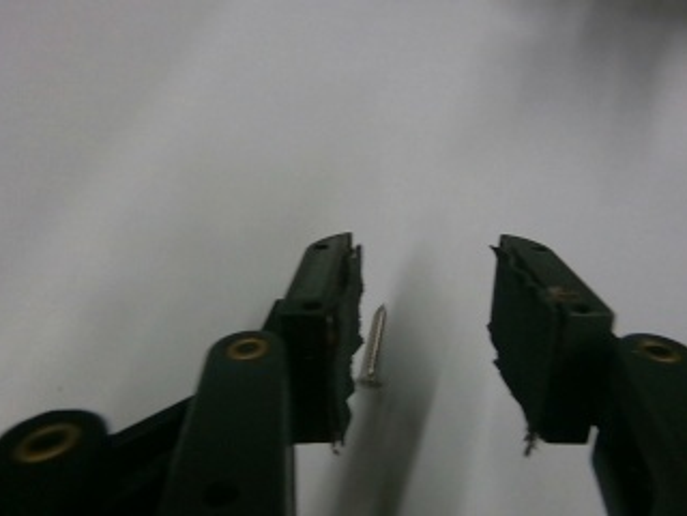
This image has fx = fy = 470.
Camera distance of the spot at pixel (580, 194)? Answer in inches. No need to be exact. 7 in
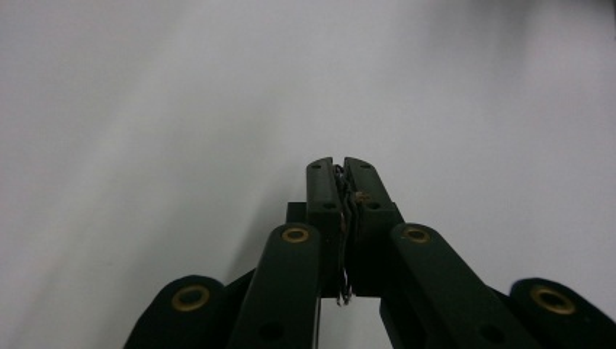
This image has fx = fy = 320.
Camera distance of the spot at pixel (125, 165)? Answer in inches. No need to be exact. 5 in
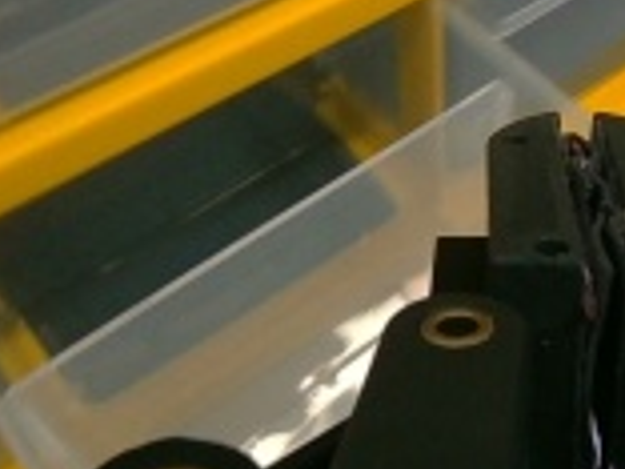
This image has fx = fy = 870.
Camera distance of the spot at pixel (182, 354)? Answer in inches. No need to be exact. 7 in
